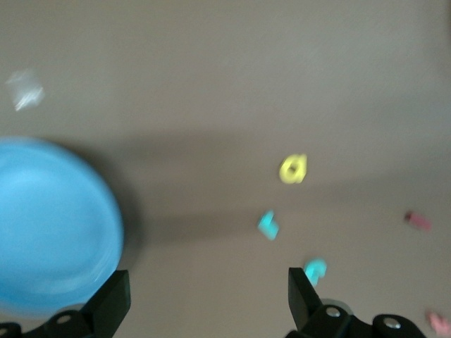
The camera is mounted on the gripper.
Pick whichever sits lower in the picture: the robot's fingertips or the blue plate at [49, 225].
the robot's fingertips

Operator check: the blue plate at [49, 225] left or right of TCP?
left

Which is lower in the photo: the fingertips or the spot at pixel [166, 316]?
the spot at pixel [166, 316]

